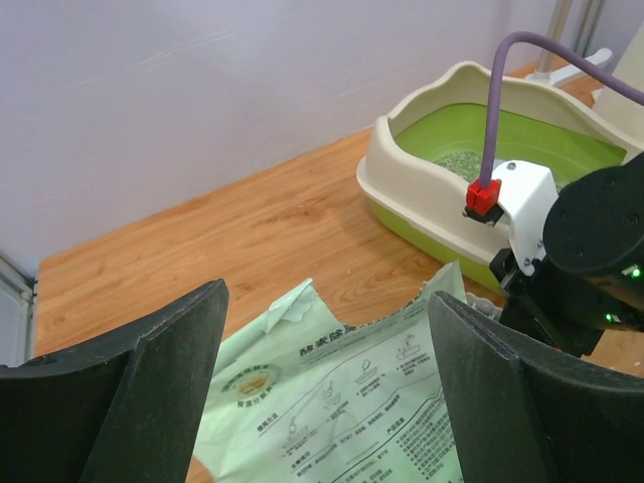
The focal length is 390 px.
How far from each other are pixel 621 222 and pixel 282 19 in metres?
0.55

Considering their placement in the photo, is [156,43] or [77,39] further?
[156,43]

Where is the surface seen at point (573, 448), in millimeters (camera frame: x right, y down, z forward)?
(39, 32, 62)

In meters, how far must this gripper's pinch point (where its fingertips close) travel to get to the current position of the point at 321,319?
0.16

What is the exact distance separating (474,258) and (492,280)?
0.05 m

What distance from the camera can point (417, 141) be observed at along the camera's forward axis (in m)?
0.63

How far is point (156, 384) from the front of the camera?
0.298ft

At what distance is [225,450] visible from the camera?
294mm

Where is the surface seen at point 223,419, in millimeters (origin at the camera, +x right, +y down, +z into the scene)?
(-80, 133, 300)

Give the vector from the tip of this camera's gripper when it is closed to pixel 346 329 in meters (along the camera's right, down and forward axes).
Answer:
(0.016, 0.049, 0.168)

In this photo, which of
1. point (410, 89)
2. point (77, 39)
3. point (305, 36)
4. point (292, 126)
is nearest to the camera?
point (77, 39)

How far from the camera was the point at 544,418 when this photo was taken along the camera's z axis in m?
0.07

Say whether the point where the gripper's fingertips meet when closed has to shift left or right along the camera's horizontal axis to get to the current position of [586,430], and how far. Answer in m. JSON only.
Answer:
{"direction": "right", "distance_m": 0.039}

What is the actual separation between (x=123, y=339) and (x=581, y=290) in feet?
0.89

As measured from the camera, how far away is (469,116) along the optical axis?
2.050 ft

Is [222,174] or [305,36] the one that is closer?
[305,36]

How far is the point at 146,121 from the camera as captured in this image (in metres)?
0.58

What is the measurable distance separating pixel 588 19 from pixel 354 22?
56.5cm

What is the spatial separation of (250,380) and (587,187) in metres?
0.26

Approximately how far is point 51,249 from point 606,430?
772 millimetres

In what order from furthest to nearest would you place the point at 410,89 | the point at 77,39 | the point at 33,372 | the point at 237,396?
1. the point at 410,89
2. the point at 77,39
3. the point at 237,396
4. the point at 33,372

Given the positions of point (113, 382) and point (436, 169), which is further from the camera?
point (436, 169)

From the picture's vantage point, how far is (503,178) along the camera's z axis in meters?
0.28

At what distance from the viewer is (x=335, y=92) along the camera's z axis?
69.2 centimetres

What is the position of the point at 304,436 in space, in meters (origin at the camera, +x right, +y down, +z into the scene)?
(-0.019, 0.154, 0.316)

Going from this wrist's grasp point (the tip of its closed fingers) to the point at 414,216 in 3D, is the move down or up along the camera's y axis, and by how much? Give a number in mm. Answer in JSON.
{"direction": "up", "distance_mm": 53}

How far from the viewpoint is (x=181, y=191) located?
2.237 ft
